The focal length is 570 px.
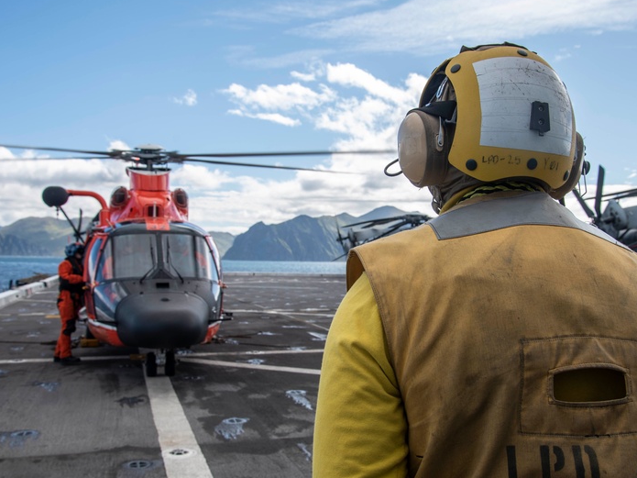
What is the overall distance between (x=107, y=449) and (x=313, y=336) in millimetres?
7248

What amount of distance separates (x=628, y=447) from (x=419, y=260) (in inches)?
25.7

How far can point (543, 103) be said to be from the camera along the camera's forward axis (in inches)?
61.7

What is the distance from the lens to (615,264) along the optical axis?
4.48 feet

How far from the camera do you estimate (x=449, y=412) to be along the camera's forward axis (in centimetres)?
126

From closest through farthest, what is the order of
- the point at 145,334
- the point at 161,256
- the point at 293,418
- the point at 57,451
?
the point at 57,451 < the point at 293,418 < the point at 145,334 < the point at 161,256

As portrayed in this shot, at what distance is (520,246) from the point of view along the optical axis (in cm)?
134

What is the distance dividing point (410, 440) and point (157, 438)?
438 cm

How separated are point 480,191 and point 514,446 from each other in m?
0.67

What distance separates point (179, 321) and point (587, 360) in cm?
641

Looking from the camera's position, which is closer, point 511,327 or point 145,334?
point 511,327

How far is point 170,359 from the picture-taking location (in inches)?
305

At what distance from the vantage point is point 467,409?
1260 millimetres

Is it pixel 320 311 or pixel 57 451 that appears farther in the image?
pixel 320 311

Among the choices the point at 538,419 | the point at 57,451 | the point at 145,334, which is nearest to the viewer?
the point at 538,419

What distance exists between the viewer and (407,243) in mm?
1400

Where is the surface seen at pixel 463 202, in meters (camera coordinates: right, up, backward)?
(0.40, 0.10, -1.54)

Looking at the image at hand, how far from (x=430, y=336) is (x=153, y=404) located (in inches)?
227

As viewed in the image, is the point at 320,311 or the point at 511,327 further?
the point at 320,311

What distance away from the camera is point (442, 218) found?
57.4 inches

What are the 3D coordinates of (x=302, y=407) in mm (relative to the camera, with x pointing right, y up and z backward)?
(-170, -1865, -6199)

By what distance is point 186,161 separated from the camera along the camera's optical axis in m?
10.7

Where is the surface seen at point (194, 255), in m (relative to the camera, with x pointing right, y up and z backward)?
(-1.88, -0.26, -8.71)
